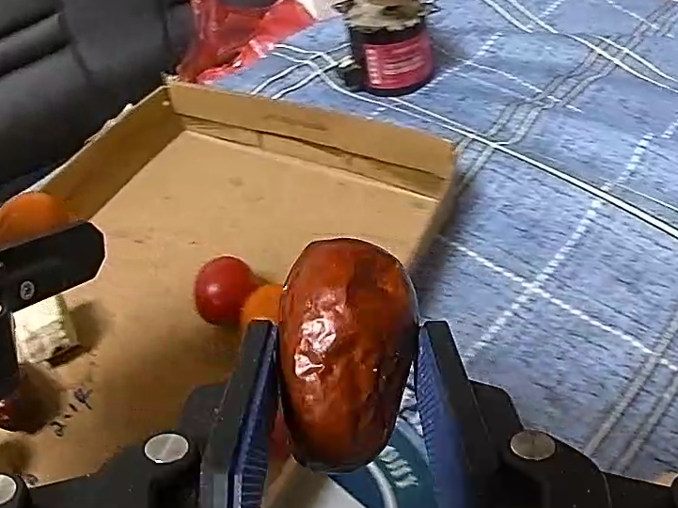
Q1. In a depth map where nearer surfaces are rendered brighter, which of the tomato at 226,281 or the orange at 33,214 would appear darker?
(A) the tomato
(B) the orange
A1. (A) the tomato

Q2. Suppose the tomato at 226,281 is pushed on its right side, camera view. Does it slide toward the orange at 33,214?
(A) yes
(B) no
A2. (A) yes

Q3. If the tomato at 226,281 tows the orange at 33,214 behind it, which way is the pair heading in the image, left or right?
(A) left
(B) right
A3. (B) right

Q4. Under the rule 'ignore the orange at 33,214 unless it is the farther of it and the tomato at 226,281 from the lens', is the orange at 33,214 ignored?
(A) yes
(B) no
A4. (A) yes

